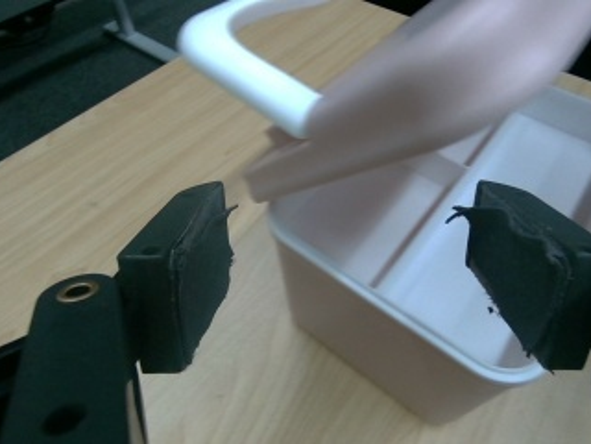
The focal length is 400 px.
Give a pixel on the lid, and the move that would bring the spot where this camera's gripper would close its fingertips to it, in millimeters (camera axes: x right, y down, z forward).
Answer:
(449, 84), offset (26, -29, -11)

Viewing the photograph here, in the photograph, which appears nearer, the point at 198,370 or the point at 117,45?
the point at 198,370

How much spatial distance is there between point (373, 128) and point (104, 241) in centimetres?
32.3

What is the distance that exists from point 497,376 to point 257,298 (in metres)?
0.202

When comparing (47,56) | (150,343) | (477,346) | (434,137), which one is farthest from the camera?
(47,56)

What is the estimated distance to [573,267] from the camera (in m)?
0.068

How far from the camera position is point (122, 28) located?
1.687m

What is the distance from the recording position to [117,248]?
36.6 centimetres

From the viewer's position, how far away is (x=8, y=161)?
1.438 ft

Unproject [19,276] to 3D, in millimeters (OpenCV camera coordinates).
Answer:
(-233, 46, 355)

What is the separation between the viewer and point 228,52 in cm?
15.3

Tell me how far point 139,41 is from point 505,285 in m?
1.891

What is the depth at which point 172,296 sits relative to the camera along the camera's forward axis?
0.249ft

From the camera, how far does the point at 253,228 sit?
0.370 metres

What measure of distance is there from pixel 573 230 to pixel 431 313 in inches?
5.38

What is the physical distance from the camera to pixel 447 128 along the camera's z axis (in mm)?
100

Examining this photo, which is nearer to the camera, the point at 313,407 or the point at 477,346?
the point at 477,346

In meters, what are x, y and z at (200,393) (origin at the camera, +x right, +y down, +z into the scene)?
(-0.067, 0.122, 0.289)
